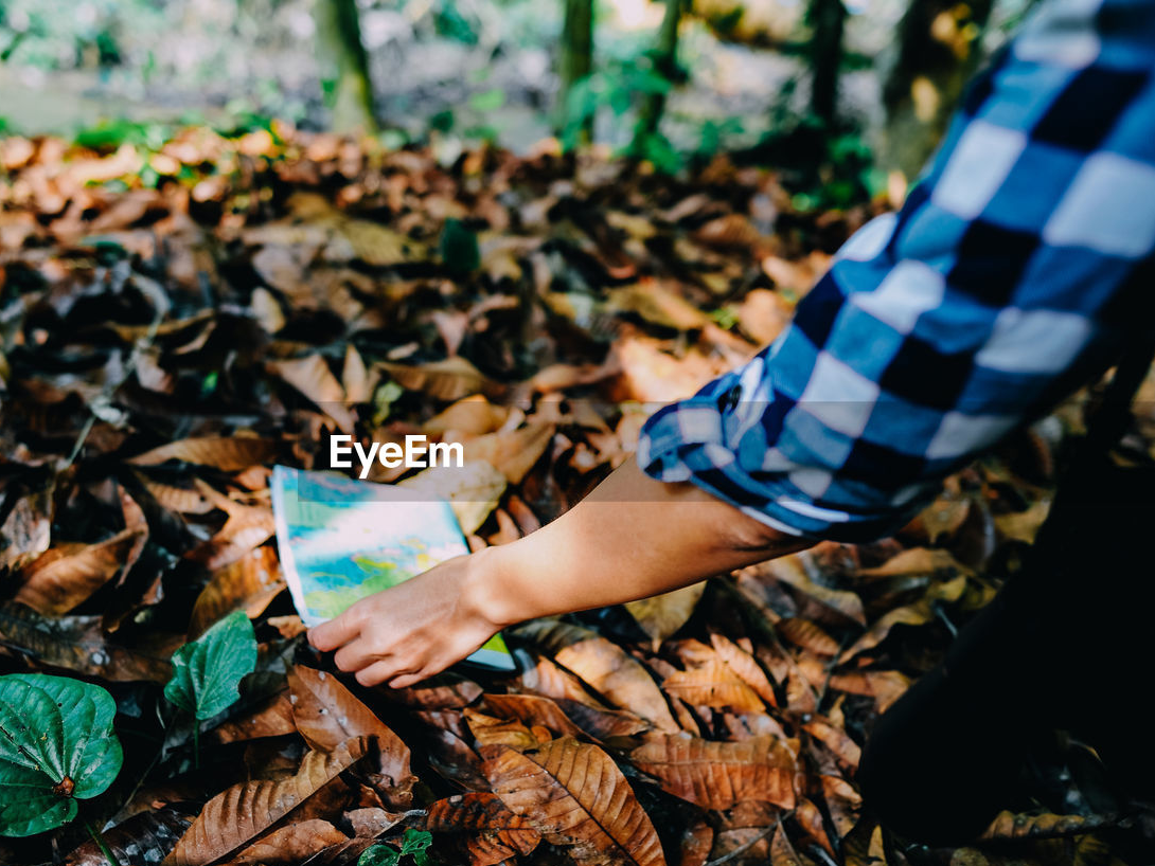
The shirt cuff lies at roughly 35 cm from the camera.
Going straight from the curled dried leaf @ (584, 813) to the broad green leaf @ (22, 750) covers 28 cm.
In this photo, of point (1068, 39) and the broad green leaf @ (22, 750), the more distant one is the broad green leaf @ (22, 750).
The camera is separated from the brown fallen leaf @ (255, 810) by 45 cm.
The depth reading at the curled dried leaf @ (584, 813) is 47 cm.
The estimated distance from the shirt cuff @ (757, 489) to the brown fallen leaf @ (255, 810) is 29 cm.
